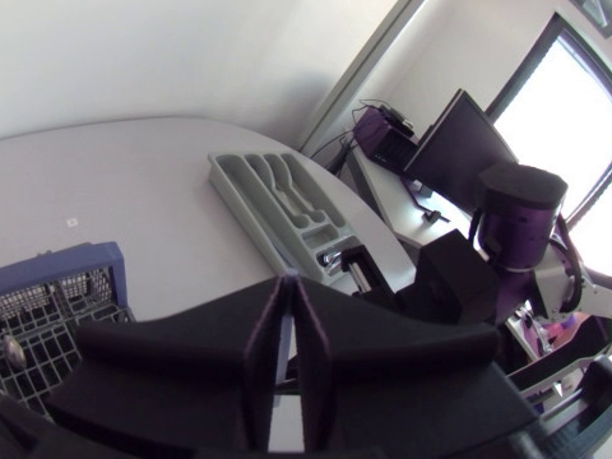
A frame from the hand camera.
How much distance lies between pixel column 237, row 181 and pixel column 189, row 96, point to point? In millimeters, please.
310 mm.
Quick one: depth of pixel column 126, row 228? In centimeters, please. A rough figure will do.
41 cm.
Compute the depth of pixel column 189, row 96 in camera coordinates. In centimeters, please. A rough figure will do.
70 cm.
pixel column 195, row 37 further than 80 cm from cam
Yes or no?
No.
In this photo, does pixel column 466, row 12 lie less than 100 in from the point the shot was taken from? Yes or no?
Yes.
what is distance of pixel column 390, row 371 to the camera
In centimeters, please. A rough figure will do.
4 cm.
